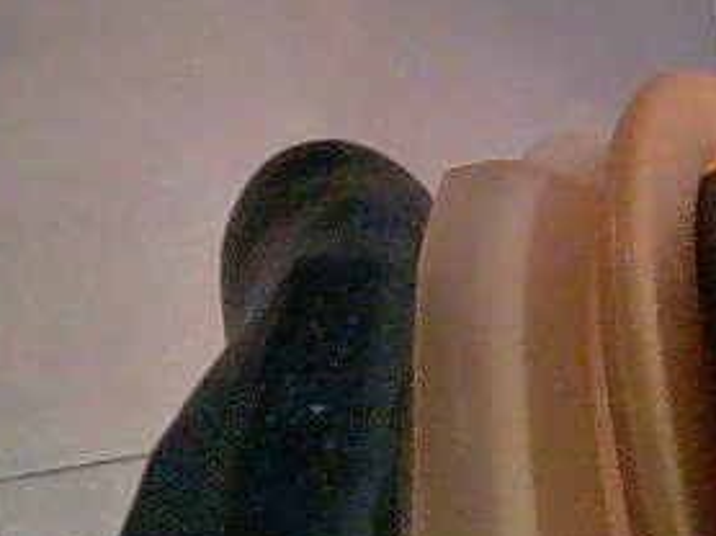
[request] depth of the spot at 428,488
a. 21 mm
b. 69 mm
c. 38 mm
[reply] b.
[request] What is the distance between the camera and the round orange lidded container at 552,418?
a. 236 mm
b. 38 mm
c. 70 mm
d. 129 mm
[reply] c.
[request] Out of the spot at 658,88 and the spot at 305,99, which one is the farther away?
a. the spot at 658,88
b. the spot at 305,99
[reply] b.
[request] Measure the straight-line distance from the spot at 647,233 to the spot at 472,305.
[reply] 15 mm.
